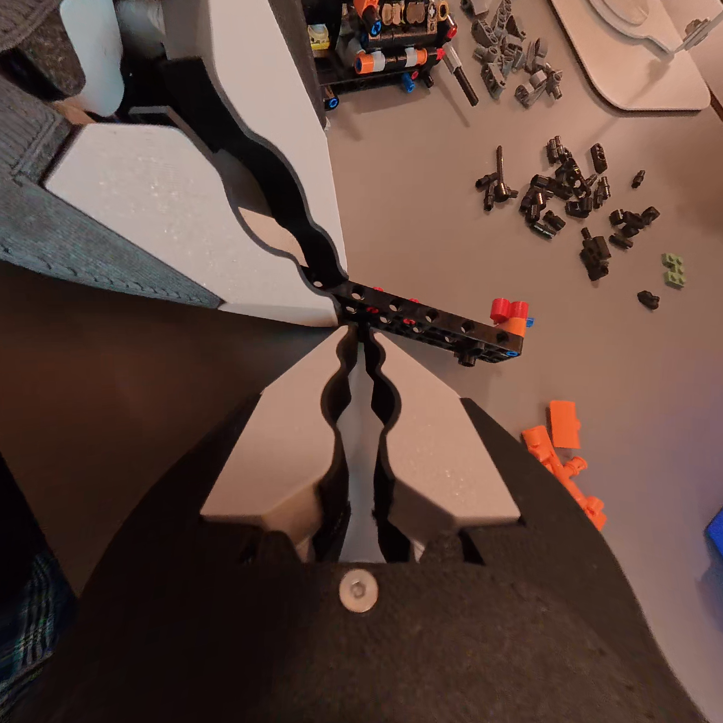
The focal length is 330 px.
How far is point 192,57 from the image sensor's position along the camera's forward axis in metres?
0.070

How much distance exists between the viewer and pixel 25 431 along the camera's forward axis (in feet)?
0.364

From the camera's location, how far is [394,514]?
0.242 feet

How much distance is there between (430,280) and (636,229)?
169mm

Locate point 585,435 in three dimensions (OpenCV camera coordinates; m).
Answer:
(0.124, 0.042, 0.181)

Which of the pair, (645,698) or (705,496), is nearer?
(645,698)

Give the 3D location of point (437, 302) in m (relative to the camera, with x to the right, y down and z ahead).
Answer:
(0.041, -0.031, 0.174)

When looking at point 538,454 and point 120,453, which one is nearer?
point 120,453

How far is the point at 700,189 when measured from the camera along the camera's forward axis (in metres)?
0.278

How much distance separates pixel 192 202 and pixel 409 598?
89 mm

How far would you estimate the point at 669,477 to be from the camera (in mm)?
191

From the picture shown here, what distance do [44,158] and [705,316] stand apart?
0.355 metres

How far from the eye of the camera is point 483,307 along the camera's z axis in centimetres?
18.2

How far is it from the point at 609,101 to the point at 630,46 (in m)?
0.087

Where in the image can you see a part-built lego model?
[386,28]

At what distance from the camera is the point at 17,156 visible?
5.2 centimetres

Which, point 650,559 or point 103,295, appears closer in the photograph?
point 103,295

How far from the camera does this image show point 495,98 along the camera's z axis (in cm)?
22.6
